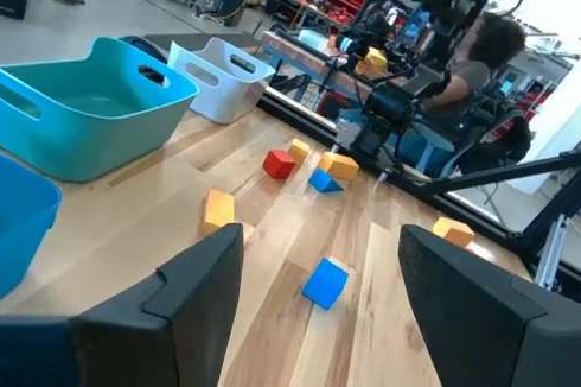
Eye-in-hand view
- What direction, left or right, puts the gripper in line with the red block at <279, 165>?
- My answer: left.
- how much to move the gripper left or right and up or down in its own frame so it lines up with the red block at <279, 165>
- The gripper should go 0.031m left and 0.111m down.
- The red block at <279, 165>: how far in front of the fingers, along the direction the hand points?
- About 0.409m, forward only.
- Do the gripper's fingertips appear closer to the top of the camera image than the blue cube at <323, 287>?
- Yes.
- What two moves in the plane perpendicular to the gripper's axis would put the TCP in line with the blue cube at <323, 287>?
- Move the gripper 0.017m right and 0.164m down.
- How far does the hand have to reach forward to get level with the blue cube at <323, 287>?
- 0.205m more.
